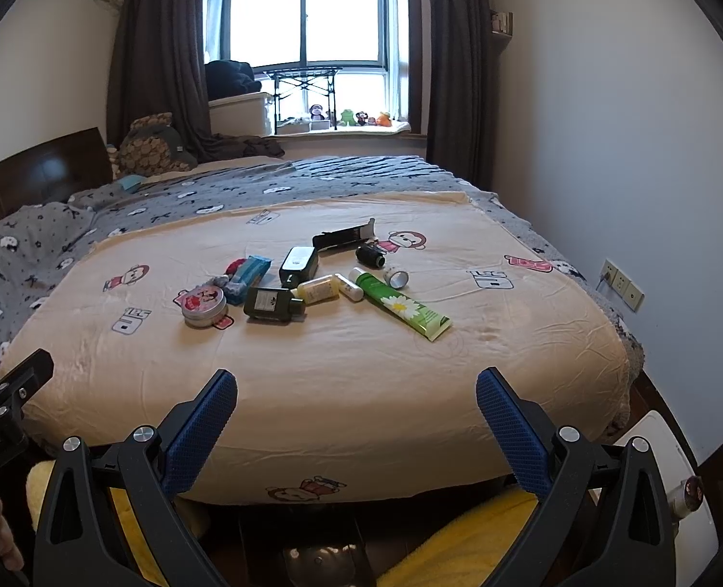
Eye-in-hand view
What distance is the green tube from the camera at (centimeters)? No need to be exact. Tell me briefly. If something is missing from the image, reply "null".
39 cm from the camera.
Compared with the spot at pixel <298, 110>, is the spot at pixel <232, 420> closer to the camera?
yes
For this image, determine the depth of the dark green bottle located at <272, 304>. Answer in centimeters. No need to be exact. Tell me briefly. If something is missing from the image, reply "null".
Depth: 37 cm.
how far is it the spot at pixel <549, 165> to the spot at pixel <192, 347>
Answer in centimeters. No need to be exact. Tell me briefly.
About 171 cm apart.
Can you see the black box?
yes
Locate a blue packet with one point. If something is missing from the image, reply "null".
<252, 271>
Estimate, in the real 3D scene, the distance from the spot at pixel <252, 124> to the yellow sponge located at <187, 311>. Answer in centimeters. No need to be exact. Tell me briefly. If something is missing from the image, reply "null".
null
